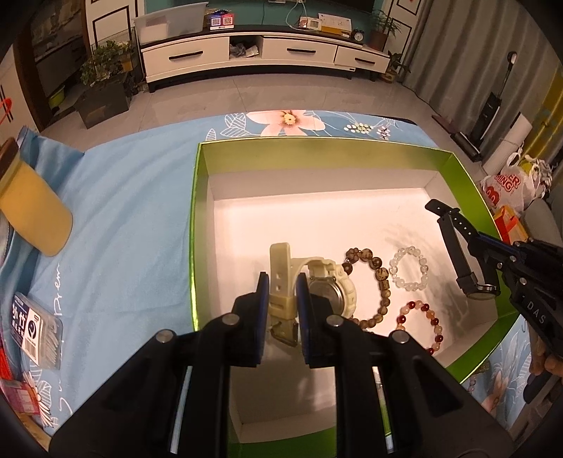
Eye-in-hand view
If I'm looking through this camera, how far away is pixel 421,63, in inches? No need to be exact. 59 in
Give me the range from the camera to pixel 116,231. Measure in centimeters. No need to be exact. 17 cm
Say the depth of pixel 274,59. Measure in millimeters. 1264 mm
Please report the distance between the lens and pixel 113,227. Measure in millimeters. 174 mm
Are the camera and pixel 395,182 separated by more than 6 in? yep
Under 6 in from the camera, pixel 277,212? nope
